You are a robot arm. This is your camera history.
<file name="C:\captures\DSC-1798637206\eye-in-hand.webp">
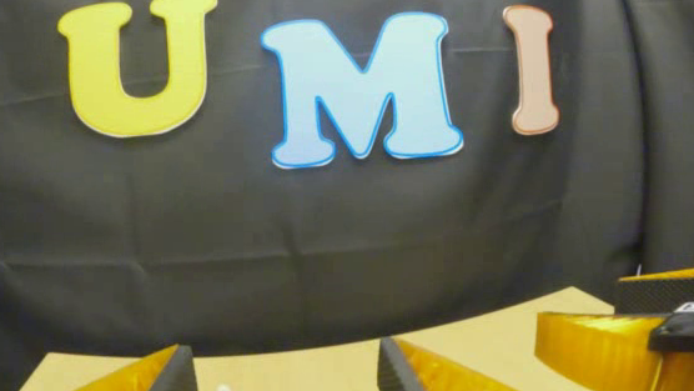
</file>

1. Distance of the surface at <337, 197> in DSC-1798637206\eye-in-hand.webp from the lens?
about 0.818 m
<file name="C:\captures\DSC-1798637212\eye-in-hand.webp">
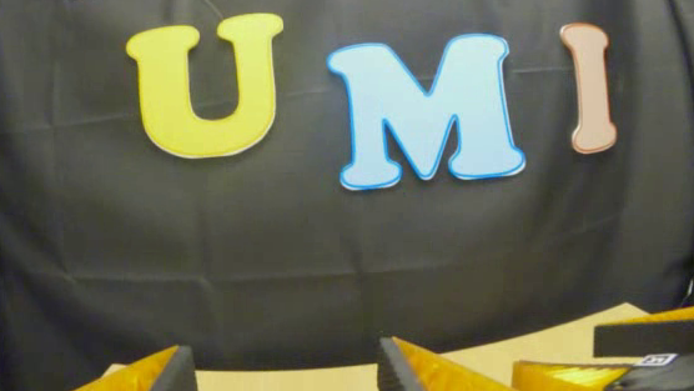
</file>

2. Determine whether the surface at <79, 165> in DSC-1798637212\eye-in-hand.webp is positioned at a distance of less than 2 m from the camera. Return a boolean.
true
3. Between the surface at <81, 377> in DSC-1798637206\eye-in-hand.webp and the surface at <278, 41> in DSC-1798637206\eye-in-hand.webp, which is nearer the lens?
the surface at <81, 377> in DSC-1798637206\eye-in-hand.webp
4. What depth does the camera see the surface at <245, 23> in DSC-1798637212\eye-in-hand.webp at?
about 0.809 m
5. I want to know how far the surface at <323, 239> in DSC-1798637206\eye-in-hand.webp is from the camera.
about 0.821 m
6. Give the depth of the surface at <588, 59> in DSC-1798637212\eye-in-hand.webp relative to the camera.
about 0.837 m
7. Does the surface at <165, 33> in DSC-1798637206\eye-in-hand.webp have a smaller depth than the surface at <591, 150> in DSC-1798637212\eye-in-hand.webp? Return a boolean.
true
